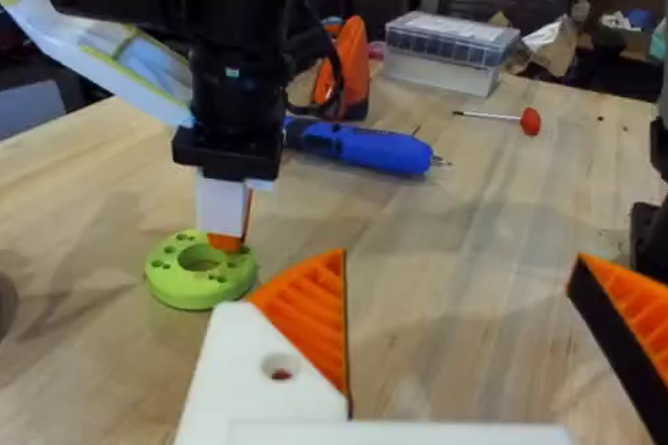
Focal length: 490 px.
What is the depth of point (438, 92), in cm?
80.6
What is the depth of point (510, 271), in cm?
45.1
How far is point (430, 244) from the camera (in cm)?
47.6
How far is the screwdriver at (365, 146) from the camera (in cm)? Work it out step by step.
Actual span ≈ 4.2 cm
Edge pixels: (362, 165), (368, 129)
Apparent span = √((368 − 362)² + (165 − 129)²) = 36 px
Depth = focal length × actual span ÷ apparent span = 490 × 4.2 ÷ 36 = 57.2 cm
